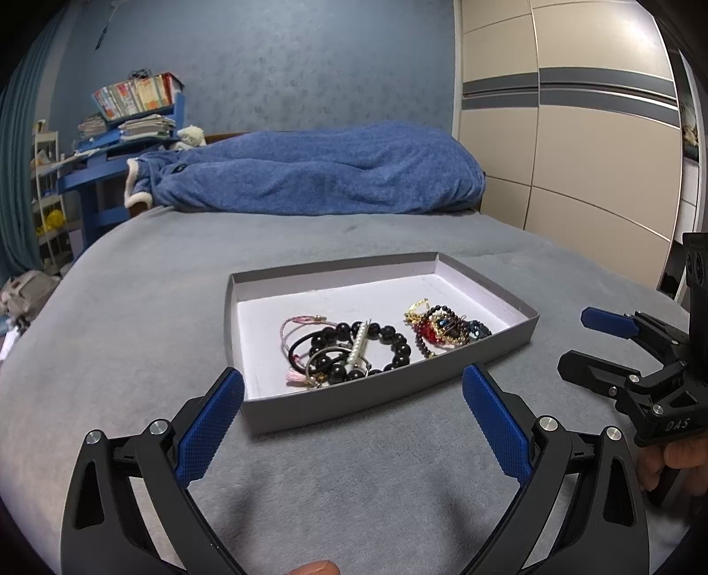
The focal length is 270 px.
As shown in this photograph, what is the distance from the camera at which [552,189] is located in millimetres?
1102

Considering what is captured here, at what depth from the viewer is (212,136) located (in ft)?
4.160

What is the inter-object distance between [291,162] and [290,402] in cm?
93.8

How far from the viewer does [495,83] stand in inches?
48.82

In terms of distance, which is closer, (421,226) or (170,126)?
(421,226)

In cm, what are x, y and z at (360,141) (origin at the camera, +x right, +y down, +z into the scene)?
(2.5, -65.2, 104.8)

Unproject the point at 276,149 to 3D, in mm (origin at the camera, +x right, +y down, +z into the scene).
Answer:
(-322, -591, 986)

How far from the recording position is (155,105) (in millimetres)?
947

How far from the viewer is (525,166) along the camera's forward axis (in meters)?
1.246

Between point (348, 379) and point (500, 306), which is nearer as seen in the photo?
point (348, 379)

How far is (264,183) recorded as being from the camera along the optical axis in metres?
0.847

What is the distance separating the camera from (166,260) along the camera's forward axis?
410 millimetres

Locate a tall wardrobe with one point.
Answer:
(575, 146)

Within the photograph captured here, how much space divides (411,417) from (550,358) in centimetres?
17.8

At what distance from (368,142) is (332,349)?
1068 mm

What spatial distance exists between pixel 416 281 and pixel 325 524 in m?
0.319

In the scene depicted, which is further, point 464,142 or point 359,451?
point 464,142

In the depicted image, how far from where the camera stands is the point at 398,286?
354mm
